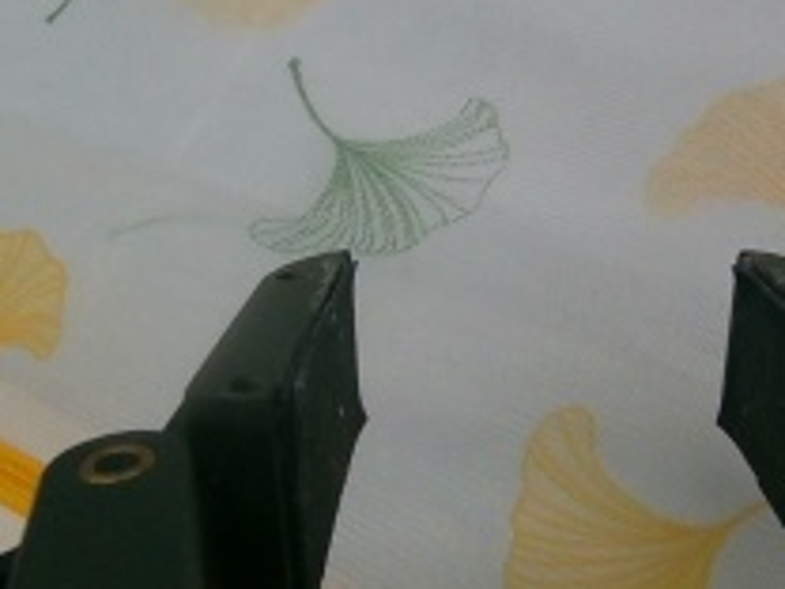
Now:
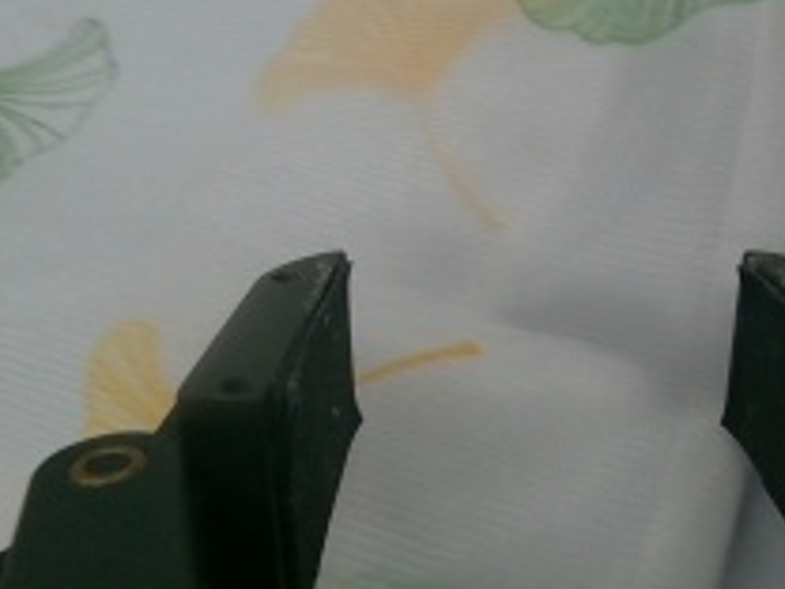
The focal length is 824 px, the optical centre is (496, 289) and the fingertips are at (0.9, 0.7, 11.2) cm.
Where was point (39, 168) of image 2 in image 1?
[445, 239]
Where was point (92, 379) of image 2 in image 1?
[529, 455]
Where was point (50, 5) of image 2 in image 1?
[439, 82]
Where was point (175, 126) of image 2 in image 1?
[573, 214]
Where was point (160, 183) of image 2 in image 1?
[562, 267]
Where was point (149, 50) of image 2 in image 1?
[538, 137]
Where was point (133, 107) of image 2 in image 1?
[528, 190]
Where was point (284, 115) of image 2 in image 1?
[680, 217]
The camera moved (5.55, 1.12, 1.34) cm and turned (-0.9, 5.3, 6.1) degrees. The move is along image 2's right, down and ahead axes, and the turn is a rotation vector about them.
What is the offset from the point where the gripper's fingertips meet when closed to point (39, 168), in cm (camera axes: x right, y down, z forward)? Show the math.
Match in image 1: (445, 239)
Lens distortion: small
Corrected for the turn = (445, 239) rotated by (0.9, -5.3, -6.1) degrees = (362, 235)
Parallax in x = 362 − 39 = 323 px
Pixels from centre = 362 − 496 = -134 px
Depth = (focal length × move right − pixels from centre × move ahead) / parallax = (824 × 5.55 − (-134) × 1.34) / 323 = (4573.2 − (-179.56)) / 323 = 4752.76 / 323 = 14.7 cm
Right of the camera = (x − centre x) × depth / focal length = (39 − 496) × 14.7 / 824 = -8.2 cm
Down from the camera = (y − centre y) × depth / focal length = (168 − 289) × 14.7 / 824 = -2.2 cm
From the fingertips = (right, down, depth) − fingertips = (-8.2, -2.2, 14.7) − (0.9, 0.7, 11.2) = (-9.1, -2.9, 3.5) cm
Would closing now pinch that exact spot? no
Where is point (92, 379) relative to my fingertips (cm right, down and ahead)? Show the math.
Match in image 1: (529, 455)
Lens distortion: small
Corrected for the turn = (529, 455) rotated by (0.9, -5.3, -6.1) degrees = (470, 441)
Parallax in x = 470 − 92 = 378 px
Pixels from centre = 470 − 496 = -26 px
Depth = (focal length × move right − pixels from centre × move ahead) / parallax = (824 × 5.55 − (-26) × 1.34) / 378 = (4573.2 − (-34.84)) / 378 = 4608.04 / 378 = 12.2 cm
Right of the camera = (x − centre x) × depth / focal length = (92 − 496) × 12.2 / 824 = -6.0 cm
Down from the camera = (y − centre y) × depth / focal length = (379 − 289) × 12.2 / 824 = 1.3 cm
From the fingertips = (right, down, depth) − fingertips = (-6.0, 1.3, 12.2) − (0.9, 0.7, 11.2) = (-6.9, 0.6, 1.0) cm
Would closing now pinch that exact spot? no
